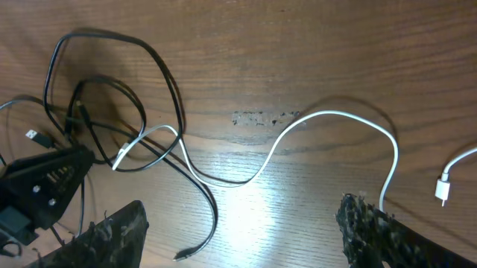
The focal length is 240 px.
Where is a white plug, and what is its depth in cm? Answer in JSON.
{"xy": [443, 187], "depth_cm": 22.4}
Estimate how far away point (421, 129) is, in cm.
22.0
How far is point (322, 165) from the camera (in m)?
0.257
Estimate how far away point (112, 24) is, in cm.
29.6
